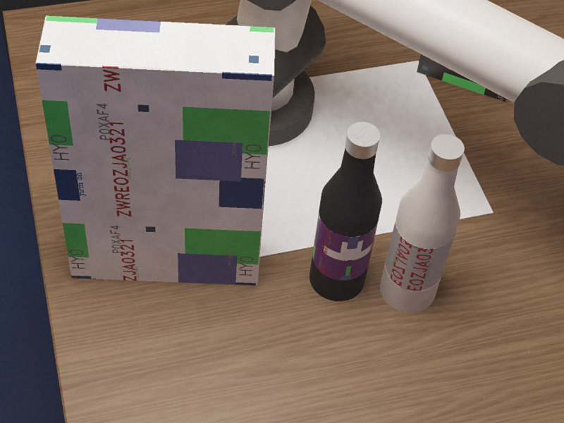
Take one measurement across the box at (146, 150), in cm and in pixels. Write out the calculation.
Physical size ≈ 19.6 cm
Opposite edges: (49, 146), (267, 157)
Apparent size = √((267 - 49)² + (157 - 146)²) = 218 px
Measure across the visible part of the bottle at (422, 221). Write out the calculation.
Physical size ≈ 5.8 cm
Opposite edges: (396, 215), (455, 230)
Apparent size = √((455 - 396)² + (230 - 215)²) = 61 px
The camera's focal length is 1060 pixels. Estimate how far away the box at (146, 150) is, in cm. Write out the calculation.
Depth = focal length · physical size / apparent size = 1060 · 19.6 / 218 = 95.3 cm
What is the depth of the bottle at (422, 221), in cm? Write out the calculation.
Depth = focal length · physical size / apparent size = 1060 · 5.8 / 61 = 100.8 cm
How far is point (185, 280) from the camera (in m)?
1.115
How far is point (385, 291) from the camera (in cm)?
111.2
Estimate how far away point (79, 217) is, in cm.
103.0
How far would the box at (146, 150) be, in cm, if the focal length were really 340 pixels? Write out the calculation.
Depth = focal length · physical size / apparent size = 340 · 19.6 / 218 = 30.6 cm
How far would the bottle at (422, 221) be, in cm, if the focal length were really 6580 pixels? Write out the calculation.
Depth = focal length · physical size / apparent size = 6580 · 5.8 / 61 = 625.6 cm
